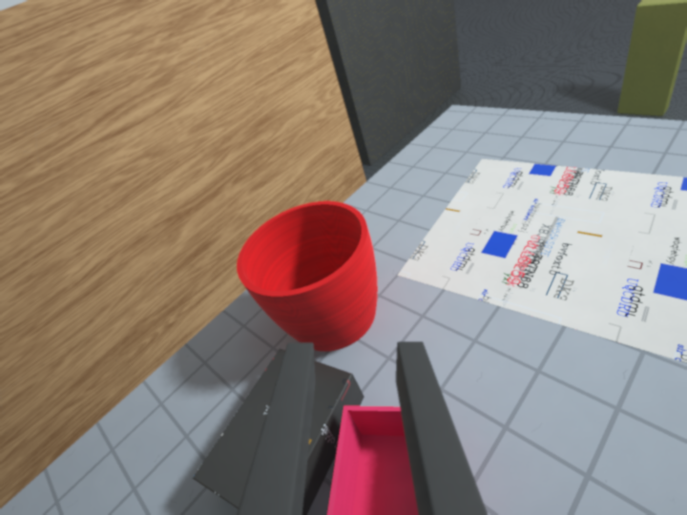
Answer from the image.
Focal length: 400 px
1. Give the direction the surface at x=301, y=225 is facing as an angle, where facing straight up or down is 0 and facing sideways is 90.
87 degrees
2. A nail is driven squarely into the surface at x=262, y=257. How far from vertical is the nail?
87 degrees
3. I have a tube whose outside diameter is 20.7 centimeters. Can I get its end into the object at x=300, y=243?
No
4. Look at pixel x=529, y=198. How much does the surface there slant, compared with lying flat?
0 degrees
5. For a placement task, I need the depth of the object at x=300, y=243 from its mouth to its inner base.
9.1 centimeters
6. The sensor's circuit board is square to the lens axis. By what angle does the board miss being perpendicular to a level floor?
41 degrees
